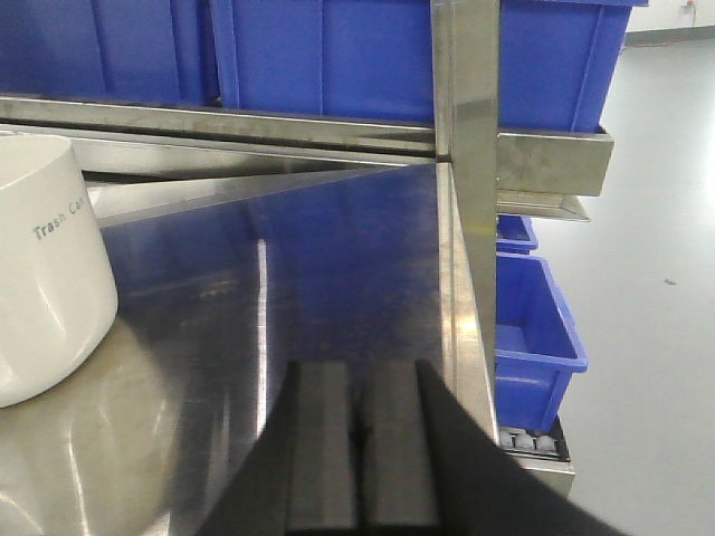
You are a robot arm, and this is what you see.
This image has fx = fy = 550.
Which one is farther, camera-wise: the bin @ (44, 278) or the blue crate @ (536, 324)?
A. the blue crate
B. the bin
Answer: A
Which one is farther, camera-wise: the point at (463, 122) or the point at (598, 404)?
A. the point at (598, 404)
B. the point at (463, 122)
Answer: A
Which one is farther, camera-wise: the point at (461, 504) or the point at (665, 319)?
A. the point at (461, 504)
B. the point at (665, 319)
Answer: B
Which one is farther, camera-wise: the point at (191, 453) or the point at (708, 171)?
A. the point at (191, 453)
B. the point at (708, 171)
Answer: B
